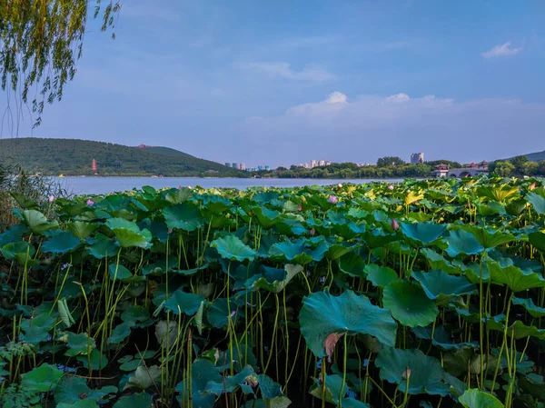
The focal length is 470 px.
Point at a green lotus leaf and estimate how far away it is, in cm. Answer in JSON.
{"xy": [342, 319], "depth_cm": 241.2}
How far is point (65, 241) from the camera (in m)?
2.867
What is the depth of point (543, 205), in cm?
286.3
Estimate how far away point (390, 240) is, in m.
2.677
